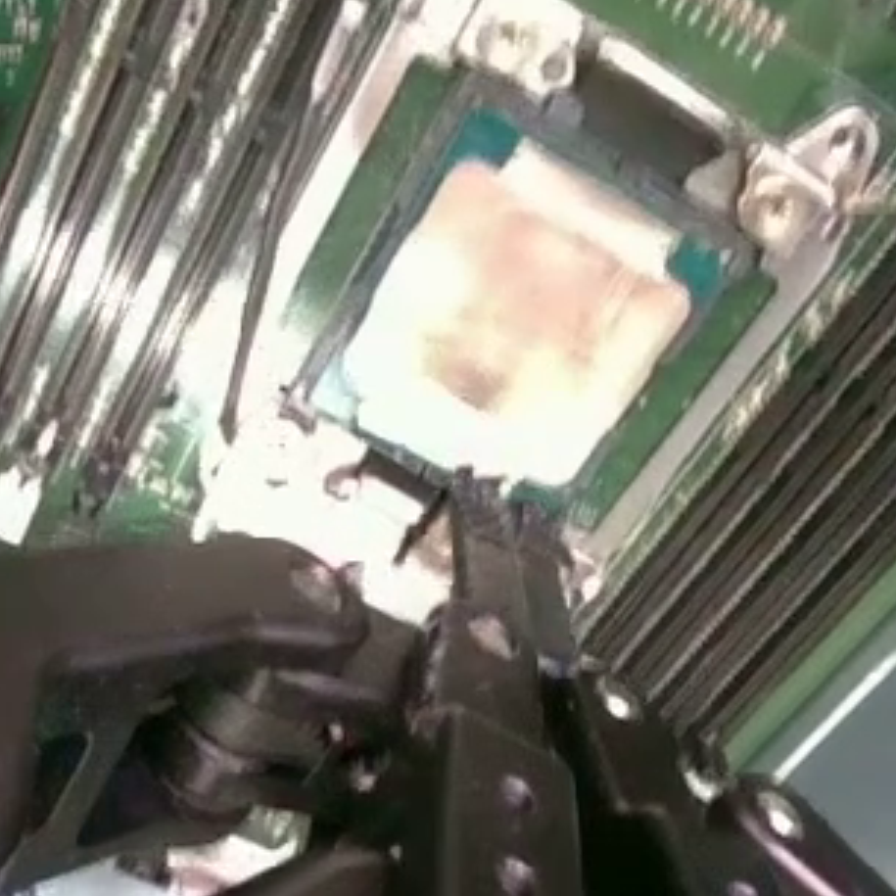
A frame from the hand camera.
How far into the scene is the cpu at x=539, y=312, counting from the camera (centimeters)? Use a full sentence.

The cpu at x=539, y=312 is at a depth of 17.7 centimeters.

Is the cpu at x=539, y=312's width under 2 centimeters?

no

